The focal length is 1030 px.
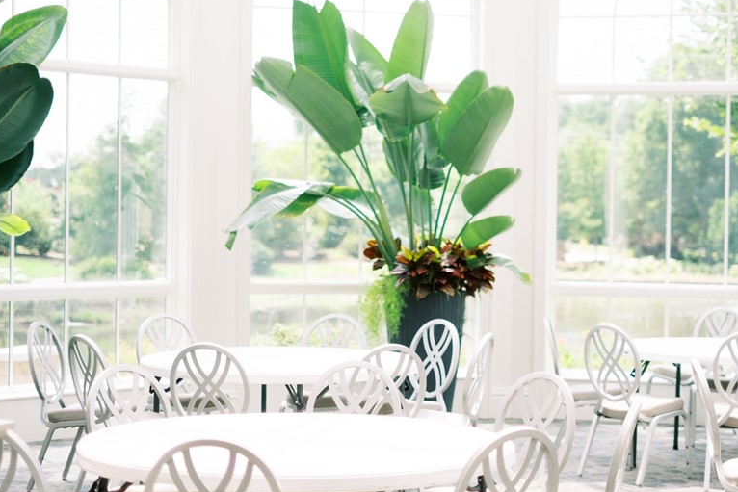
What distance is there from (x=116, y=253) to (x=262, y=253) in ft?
3.10

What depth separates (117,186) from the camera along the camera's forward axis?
21.0 feet

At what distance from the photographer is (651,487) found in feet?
16.8

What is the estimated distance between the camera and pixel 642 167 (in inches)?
278

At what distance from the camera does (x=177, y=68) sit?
21.4ft

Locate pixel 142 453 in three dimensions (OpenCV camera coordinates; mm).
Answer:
(-595, 543, 2693)

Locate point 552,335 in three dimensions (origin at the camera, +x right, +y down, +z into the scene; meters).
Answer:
(1.04, 0.51, 5.86)

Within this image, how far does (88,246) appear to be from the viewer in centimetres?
631

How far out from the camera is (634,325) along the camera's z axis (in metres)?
7.03

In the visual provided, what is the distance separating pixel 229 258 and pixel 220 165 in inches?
23.4

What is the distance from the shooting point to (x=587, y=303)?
7.09m

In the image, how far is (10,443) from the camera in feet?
7.94

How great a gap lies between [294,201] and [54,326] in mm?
1629

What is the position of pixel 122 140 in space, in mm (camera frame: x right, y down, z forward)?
(-1538, -662, 6414)

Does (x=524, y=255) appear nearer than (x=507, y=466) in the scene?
No

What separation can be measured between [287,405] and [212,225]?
1.63 meters

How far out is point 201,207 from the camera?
6473mm

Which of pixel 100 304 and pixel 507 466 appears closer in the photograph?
pixel 507 466

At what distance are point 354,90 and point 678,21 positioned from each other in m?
2.43

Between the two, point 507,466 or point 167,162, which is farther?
point 167,162

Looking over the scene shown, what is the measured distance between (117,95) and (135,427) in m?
3.72
